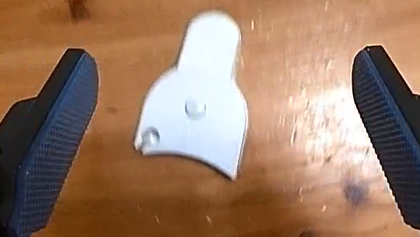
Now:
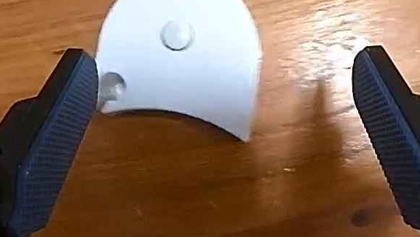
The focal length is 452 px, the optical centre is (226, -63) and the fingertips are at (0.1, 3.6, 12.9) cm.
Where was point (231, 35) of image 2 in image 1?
[230, 110]
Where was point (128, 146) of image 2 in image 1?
[153, 175]
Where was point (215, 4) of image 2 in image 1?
[221, 89]
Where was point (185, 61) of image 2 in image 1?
[198, 125]
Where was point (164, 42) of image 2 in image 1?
[186, 112]
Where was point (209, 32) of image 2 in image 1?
[215, 107]
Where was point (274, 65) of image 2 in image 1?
[257, 131]
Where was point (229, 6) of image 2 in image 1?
[230, 91]
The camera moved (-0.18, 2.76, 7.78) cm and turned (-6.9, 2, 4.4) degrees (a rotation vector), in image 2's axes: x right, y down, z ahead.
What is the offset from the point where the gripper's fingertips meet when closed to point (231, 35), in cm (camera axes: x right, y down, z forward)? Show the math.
Same point in image 1: (230, 110)
Lens distortion: too large to triangulate
Estimated depth ~ 13.7 cm
Right of the camera = (x - centre x) * depth / focal length = (231 - 226) * 13.7 / 452 = 0.2 cm
Down from the camera = (y - centre y) * depth / focal length = (35 - (-63)) * 13.7 / 452 = 3.0 cm
Offset = (right, down, depth) - fingertips = (0.2, 3.0, 13.7) - (0.1, 3.6, 12.9) = (0.1, -0.6, 0.8) cm
Between the fingers? maybe
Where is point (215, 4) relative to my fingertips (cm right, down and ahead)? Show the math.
Same point in image 1: (221, 89)
Lens distortion: too large to triangulate
Estimated depth ~ 14.1 cm
Right of the camera = (x - centre x) * depth / focal length = (215 - 226) * 14.1 / 452 = -0.3 cm
Down from the camera = (y - centre y) * depth / focal length = (4 - (-63)) * 14.1 / 452 = 2.1 cm
Offset = (right, down, depth) - fingertips = (-0.3, 2.1, 14.1) - (0.1, 3.6, 12.9) = (-0.4, -1.5, 1.2) cm
Between the fingers? no
